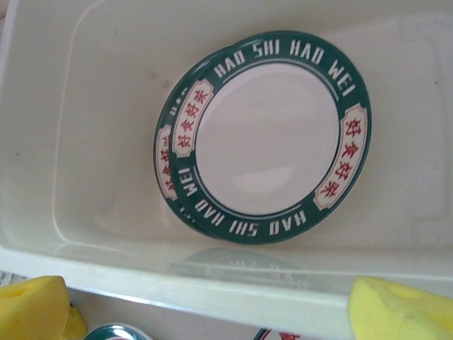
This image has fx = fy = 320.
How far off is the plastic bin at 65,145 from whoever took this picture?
0.270 m

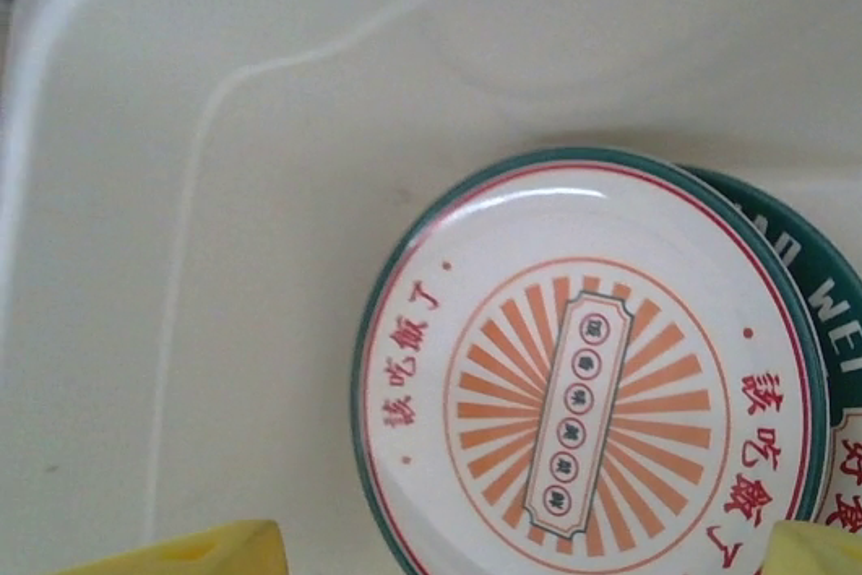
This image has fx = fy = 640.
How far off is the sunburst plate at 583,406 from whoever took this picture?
0.224 m

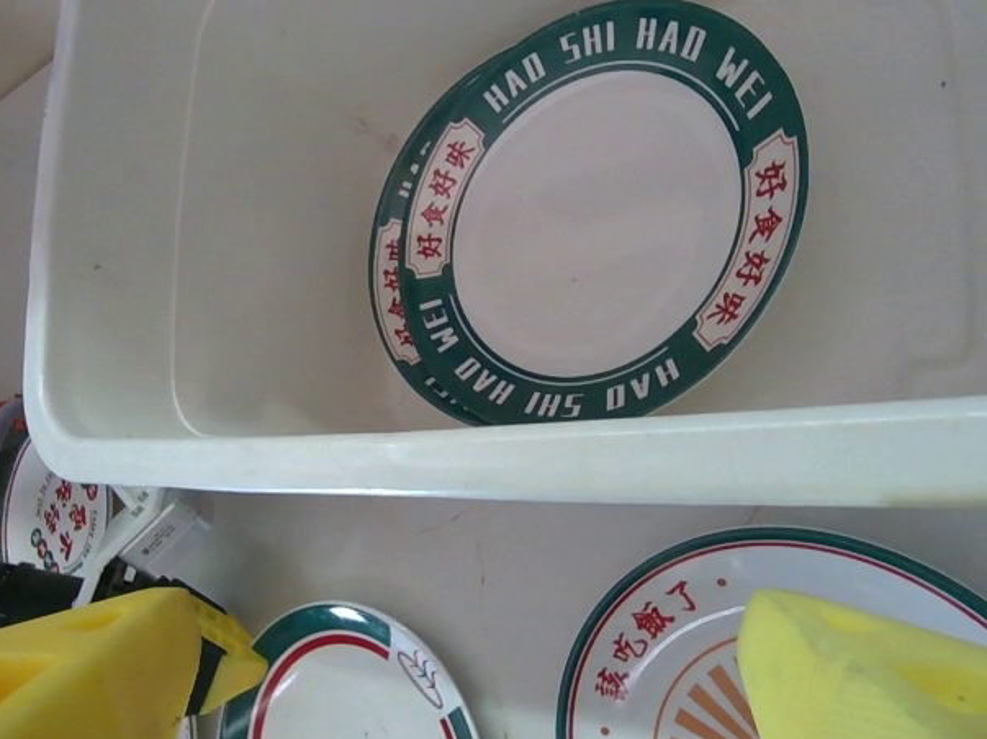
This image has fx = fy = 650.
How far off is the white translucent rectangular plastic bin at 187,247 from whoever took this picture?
0.268 m

